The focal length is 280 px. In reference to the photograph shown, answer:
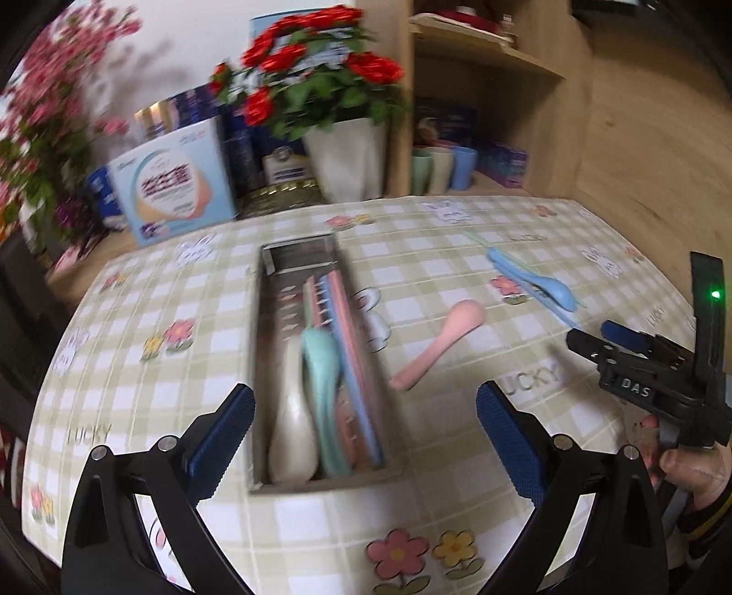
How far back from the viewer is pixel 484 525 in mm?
140

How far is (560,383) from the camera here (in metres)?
0.220

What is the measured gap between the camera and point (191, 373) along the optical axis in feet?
0.790

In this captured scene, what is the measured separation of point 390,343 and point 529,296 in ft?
0.630

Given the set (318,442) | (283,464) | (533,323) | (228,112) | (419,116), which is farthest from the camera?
(419,116)

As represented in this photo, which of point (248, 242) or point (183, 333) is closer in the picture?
point (183, 333)

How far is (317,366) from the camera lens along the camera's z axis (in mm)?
222

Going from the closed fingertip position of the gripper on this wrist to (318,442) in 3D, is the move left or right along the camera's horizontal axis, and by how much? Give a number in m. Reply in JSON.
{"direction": "left", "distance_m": 0.033}

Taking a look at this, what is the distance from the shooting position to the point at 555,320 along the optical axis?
0.915 feet

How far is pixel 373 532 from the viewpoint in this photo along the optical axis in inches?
5.71

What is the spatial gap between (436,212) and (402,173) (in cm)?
10.3

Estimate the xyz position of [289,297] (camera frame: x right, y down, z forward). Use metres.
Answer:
(-0.086, -0.008, 0.318)

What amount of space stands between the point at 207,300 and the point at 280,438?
0.220 metres

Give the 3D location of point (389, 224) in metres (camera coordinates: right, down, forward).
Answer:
(0.041, -0.131, 0.446)

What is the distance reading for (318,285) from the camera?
33.0 cm

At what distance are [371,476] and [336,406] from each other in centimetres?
7.7

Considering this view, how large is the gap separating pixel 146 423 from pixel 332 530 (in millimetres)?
200

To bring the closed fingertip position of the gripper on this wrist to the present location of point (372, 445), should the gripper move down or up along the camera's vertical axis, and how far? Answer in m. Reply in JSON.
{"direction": "down", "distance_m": 0.067}

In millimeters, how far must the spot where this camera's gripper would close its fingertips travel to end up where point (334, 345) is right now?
113

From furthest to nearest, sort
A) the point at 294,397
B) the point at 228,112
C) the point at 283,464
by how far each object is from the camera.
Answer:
the point at 228,112 → the point at 294,397 → the point at 283,464

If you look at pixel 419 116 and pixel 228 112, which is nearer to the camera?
pixel 228 112

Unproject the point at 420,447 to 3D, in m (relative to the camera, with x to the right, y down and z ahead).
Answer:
(0.042, 0.109, 0.192)

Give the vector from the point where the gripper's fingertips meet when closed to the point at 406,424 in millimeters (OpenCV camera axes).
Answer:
(34, 60, 76)

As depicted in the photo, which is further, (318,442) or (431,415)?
(431,415)

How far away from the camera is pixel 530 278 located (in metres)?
0.324

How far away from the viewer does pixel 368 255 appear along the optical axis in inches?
14.90

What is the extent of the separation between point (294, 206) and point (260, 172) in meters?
0.198
